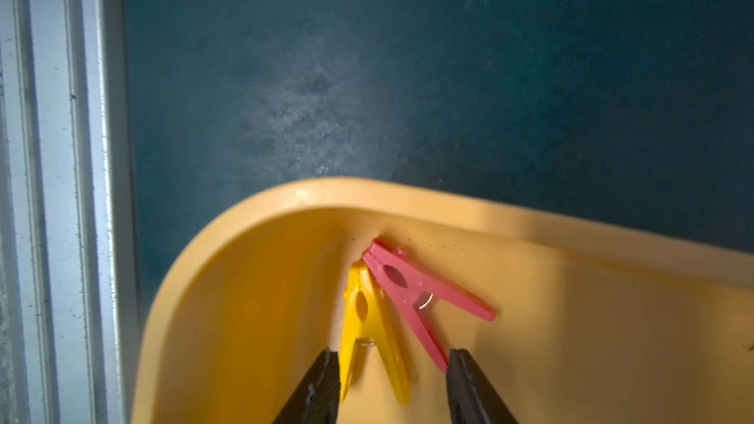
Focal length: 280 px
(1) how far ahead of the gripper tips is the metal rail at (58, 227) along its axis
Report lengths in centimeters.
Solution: ~6.6 centimeters
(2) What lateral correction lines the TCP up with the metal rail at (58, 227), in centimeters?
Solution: 17.6 centimeters left
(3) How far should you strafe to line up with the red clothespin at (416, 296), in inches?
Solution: 0.4 inches right
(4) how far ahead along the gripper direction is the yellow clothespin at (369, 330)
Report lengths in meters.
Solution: ~0.029 meters
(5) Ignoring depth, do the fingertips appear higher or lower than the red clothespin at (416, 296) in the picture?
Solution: lower
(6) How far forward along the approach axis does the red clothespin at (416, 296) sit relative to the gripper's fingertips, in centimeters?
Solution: ~3.4 centimeters
